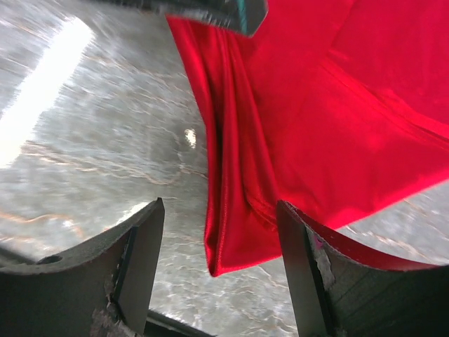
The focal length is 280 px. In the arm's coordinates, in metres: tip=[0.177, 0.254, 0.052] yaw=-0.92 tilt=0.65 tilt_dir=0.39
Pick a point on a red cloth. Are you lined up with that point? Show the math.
Red cloth: pixel (325, 111)
Where the gripper would land if it went straight down: (211, 192)
Offset right in the image: about 0.080 m
Offset up in the image: about 0.049 m
Image right, in the arm's axes = (cos(yaw), sin(yaw)) = (cos(-0.92), sin(-0.92)) = (0.606, -0.796)
Image up, in the arm's axes = (-sin(yaw), cos(yaw)) = (0.796, 0.606)
Move = offset right * image right + offset up * image up = 0.080 * (0.606, -0.796) + 0.049 * (0.796, 0.606) = (0.087, -0.034) m
Target = tip + move = (0.177, 0.254) + (0.087, -0.034) = (0.264, 0.220) m
Length of the move = sqrt(0.087^2 + (-0.034)^2) = 0.093 m
Lined up (within 0.02 m)? 0.093 >= 0.02, so no
